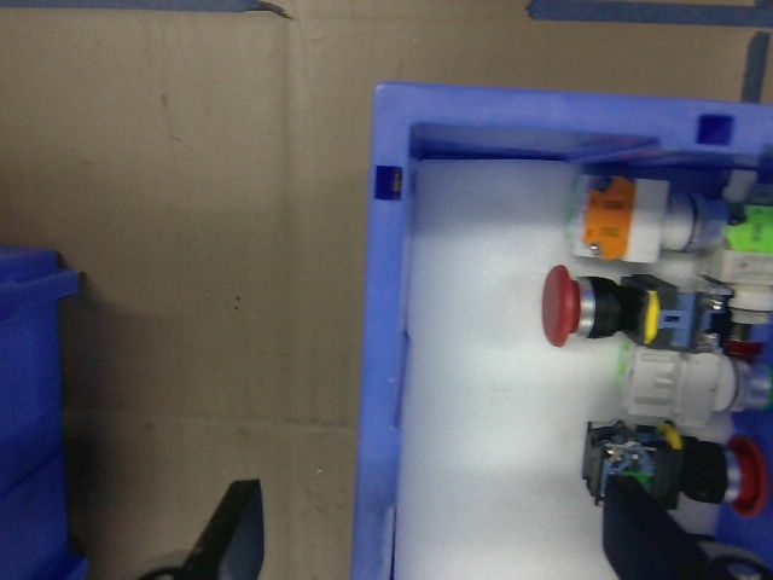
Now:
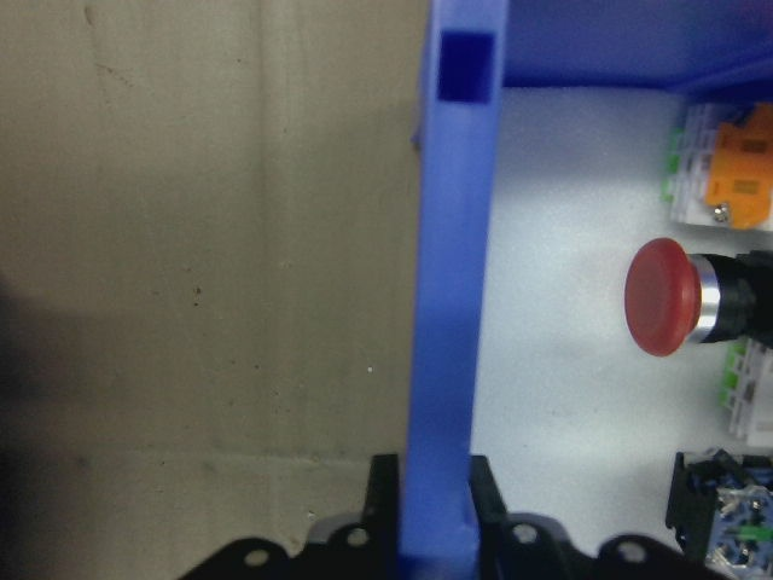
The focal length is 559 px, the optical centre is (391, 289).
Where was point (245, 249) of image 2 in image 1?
[273, 268]
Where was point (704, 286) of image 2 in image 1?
[583, 298]
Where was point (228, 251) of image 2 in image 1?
[261, 270]
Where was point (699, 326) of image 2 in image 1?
[582, 326]
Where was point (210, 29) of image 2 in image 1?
[250, 112]
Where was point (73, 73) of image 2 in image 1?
[152, 142]
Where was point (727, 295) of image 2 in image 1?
[600, 305]
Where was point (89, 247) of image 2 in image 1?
[160, 265]
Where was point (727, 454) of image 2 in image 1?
[622, 423]
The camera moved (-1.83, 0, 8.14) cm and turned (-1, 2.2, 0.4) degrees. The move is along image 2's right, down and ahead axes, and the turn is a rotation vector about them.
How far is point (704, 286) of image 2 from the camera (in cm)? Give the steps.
In image 1: (583, 298)
Lens distortion: small
Corrected for the turn = (583, 298) rotated by (1, -2.2, -0.4) degrees = (559, 287)
Disparity in x = 559 - 704 = -145 px
Pixels from centre = 559 - 391 = 168 px
Depth = (focal length × move right - pixels from centre × move ahead) / disparity = (559 × (-1.83) - 168 × 8.14) / (-145) = (-1022.97 - 1367.52) / (-145) = -2390.49 / (-145) = 16.5 cm
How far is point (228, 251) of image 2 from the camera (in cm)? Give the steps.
In image 1: (261, 270)
Lens distortion: small
Corrected for the turn = (261, 270) rotated by (1, -2.2, -0.4) degrees = (238, 261)
Disparity in x = 238 - 228 = 10 px
Pixels from centre = 238 - 391 = -153 px
Depth = (focal length × move right - pixels from centre × move ahead) / disparity = (559 × (-1.83) - (-153) × 8.14) / 10 = (-1022.97 - (-1245.42)) / 10 = 222.45 / 10 = 22.2 cm
